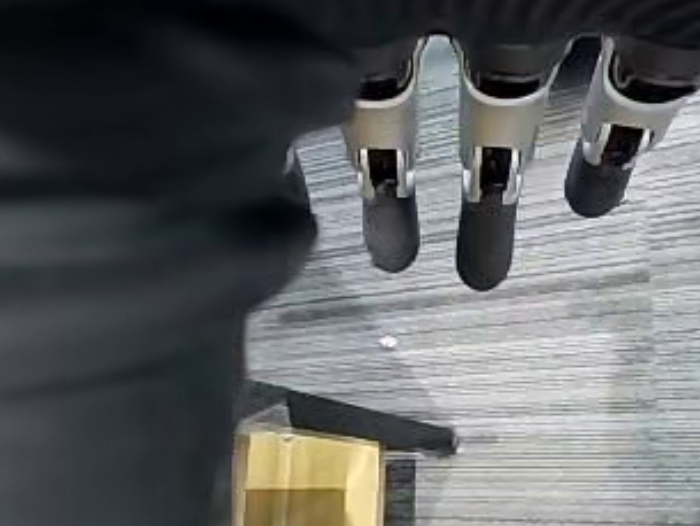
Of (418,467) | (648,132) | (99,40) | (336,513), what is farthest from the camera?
(418,467)

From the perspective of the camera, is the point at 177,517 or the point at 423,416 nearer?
the point at 177,517

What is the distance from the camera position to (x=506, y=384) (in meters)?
0.600

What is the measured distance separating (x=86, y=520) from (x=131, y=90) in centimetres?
3.3

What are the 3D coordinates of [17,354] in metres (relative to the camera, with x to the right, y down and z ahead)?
(-0.022, 0.006, 0.049)

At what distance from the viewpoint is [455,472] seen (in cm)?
60.4

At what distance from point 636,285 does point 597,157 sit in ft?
1.469

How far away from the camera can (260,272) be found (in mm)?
59

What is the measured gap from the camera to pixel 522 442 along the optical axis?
0.579m

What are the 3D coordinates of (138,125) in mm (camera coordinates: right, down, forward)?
(-13, -9, 47)

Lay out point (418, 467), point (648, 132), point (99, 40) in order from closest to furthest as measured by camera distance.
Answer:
1. point (99, 40)
2. point (648, 132)
3. point (418, 467)

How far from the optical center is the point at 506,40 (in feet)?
0.270

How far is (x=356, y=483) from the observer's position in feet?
1.785

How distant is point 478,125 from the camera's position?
0.140 meters

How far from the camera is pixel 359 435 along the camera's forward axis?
1.632ft

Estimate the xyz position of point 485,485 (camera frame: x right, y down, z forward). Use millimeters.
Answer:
(117, 194, 586)

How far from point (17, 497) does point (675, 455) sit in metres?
0.550

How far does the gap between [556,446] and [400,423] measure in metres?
0.138

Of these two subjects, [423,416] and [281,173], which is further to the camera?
[423,416]

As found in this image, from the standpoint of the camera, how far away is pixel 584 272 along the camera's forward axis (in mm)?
588

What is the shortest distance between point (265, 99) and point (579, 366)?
563mm

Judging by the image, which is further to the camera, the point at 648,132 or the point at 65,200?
the point at 648,132

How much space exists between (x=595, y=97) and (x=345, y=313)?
582 mm
